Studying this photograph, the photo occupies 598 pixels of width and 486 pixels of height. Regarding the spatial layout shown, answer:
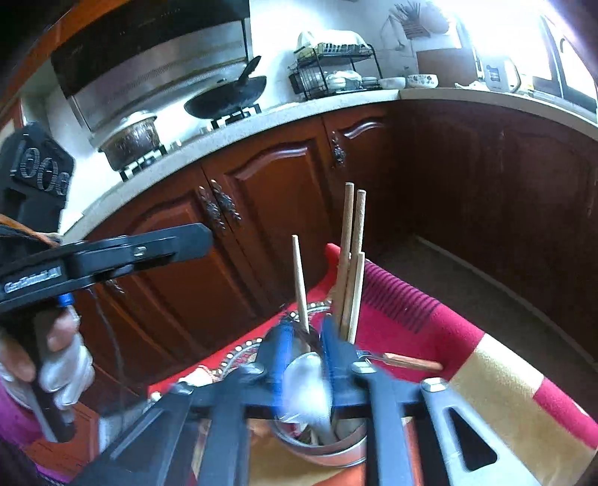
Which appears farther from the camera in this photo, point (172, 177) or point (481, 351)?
point (172, 177)

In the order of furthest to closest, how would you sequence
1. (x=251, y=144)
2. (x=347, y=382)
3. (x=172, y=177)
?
(x=251, y=144)
(x=172, y=177)
(x=347, y=382)

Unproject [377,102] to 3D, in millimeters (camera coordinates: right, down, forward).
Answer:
(284, -602, 660)

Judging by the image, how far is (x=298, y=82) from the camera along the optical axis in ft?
3.072

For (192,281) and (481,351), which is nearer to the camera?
(481,351)

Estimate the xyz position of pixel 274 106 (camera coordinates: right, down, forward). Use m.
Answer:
(-0.140, -0.836, 1.001)

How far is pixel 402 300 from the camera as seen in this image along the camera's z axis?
0.257 meters

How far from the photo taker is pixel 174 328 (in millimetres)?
719

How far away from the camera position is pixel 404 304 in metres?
0.252

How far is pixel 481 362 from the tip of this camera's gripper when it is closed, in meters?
0.193

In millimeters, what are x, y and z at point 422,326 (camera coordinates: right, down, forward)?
(136, 68, 226)

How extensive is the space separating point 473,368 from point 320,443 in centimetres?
17.2

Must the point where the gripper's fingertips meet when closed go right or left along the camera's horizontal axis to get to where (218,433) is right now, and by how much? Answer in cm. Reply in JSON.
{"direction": "left", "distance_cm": 2.4}

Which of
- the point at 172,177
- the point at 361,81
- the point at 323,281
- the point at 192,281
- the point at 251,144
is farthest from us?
the point at 361,81

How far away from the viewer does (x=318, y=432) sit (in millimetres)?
113

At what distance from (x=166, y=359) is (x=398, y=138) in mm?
1303

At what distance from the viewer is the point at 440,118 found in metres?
0.593

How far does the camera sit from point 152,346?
70.3cm

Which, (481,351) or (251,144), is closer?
(481,351)

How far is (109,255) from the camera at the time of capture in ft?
0.252

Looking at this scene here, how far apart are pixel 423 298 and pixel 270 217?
0.556m

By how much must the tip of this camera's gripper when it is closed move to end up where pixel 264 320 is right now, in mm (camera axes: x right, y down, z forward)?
(-145, 183, 772)

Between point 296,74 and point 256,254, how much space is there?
98.4cm

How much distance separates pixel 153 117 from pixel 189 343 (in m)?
0.847

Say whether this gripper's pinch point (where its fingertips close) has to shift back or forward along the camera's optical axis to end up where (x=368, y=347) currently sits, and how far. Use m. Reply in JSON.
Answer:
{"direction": "forward", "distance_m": 0.132}

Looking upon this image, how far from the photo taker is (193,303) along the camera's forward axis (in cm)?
71.4

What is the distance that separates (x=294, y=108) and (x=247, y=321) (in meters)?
0.760
